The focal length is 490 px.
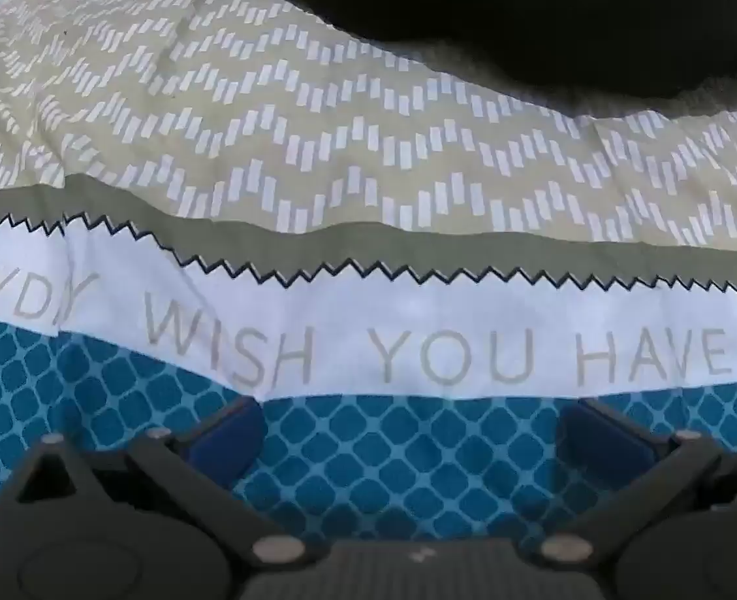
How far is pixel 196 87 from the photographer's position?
0.204m

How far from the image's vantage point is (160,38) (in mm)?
217

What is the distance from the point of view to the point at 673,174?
0.609ft

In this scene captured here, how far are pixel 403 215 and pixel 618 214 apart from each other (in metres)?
0.088

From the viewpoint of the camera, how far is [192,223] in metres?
0.168

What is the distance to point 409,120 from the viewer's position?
19.9cm

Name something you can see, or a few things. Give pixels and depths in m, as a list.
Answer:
- bedsheet (344, 149): 0.189 m

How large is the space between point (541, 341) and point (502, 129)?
0.327 feet

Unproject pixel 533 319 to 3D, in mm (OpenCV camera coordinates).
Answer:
(54, 7, 154)

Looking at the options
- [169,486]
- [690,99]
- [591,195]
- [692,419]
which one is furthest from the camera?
[690,99]

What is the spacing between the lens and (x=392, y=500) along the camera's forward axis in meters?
0.129

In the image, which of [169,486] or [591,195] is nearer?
[169,486]

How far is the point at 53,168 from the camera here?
17.3 cm

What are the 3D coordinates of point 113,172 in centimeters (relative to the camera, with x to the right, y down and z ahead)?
(-10.6, -5.1, 17.5)

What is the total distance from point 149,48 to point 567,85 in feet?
0.705

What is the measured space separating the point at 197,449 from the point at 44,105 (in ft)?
0.646

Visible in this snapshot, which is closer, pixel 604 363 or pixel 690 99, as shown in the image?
pixel 604 363

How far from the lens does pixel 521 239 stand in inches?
6.67
